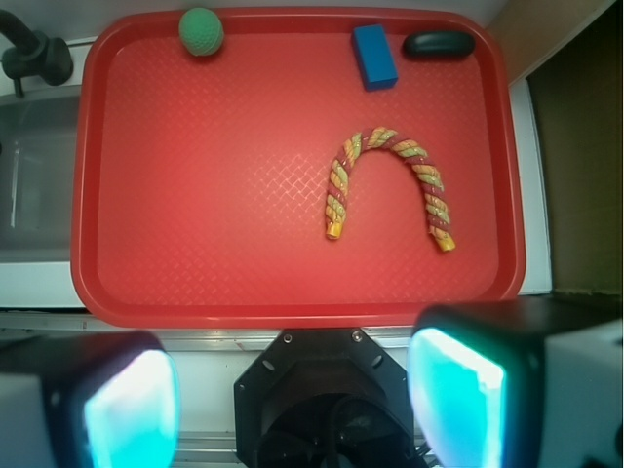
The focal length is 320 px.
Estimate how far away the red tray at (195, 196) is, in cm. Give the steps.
Physical span ≈ 41.5 cm
Edge pixels: (75, 169), (516, 166)
Apparent span = √((516 - 75)² + (169 - 166)²) = 441 px
Distance from the camera = focal length · physical span / apparent span = 320 · 41.5 / 441 = 30.1 cm
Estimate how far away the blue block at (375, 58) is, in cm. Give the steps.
Physical span ≈ 6.4 cm
Edge pixels: (367, 26), (383, 88)
Apparent span = √((383 - 367)² + (88 - 26)²) = 64 px
Distance from the camera = focal length · physical span / apparent span = 320 · 6.4 / 64 = 32.0 cm
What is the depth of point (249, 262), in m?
0.295
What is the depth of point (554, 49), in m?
0.246
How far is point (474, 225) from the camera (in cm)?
30.2
